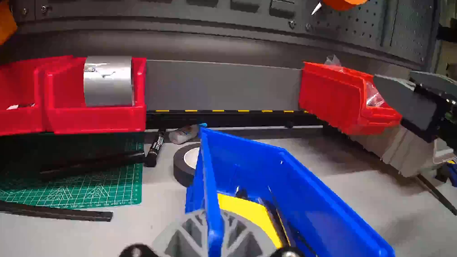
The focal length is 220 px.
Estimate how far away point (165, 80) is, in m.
0.35
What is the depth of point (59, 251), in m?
0.20
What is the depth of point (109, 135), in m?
0.44
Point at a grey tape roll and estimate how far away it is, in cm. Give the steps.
Location: (107, 78)
Endpoints: (83, 81), (131, 80)
Apparent size = sqrt((131 - 83)**2 + (81 - 80)**2) = 48 px
Physical size ~ 5.0 cm
Depth = focal length * physical size / apparent size = 220 * 5.0 / 48 = 22.9 cm
